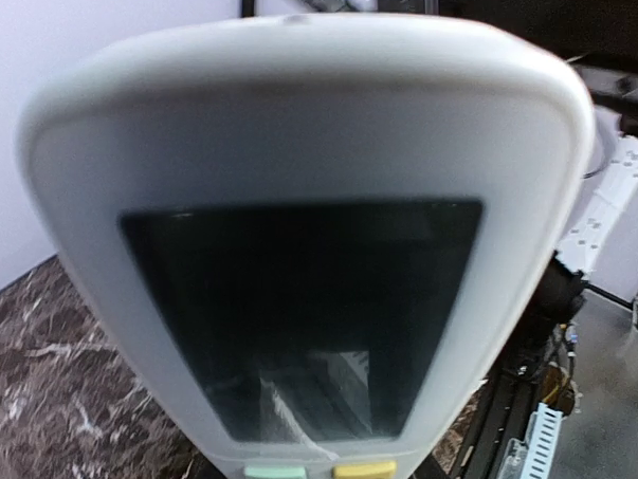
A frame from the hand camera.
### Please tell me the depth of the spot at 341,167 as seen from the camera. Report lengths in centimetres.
3.5 cm

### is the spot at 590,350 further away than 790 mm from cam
No

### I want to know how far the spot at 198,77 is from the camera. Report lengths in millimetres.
30 mm

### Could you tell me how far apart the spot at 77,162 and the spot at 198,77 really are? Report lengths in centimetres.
1.6 cm

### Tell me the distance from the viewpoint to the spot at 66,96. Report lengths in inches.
1.1 in

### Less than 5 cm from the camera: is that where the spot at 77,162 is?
Yes

